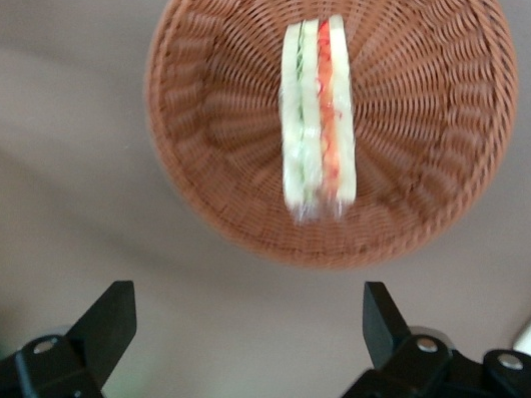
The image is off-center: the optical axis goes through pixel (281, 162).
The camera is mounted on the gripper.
<question>What would the camera-frame (x right, y down, z forward) coordinates of the sandwich be, in mm, if you shifted the origin to the gripper's fingertips?</question>
<answer>(37, -84, 109)</answer>
